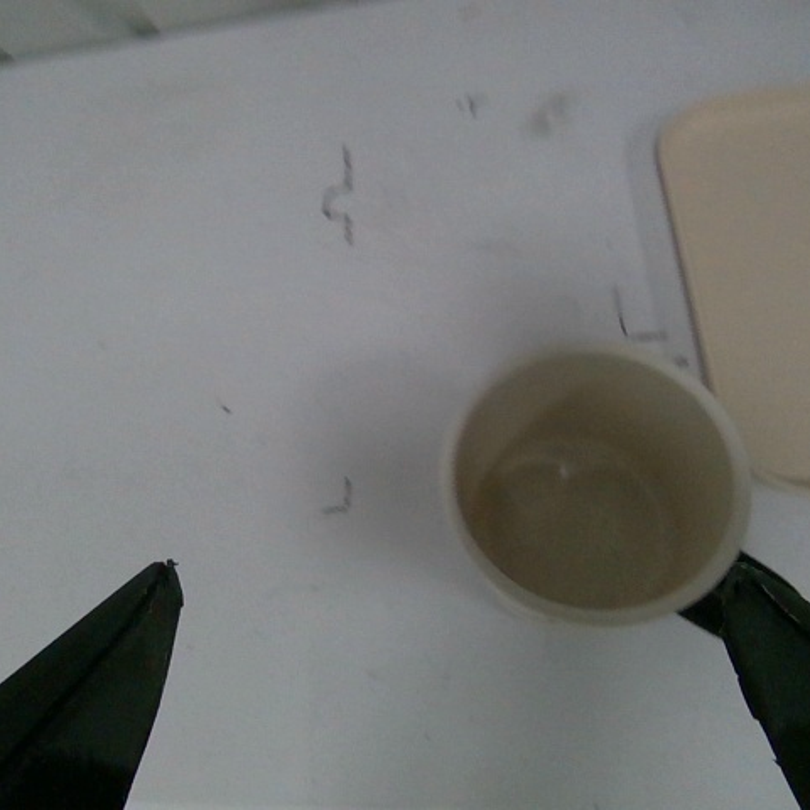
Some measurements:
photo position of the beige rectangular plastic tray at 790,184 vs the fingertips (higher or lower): higher
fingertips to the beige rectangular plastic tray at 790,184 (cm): 34.3
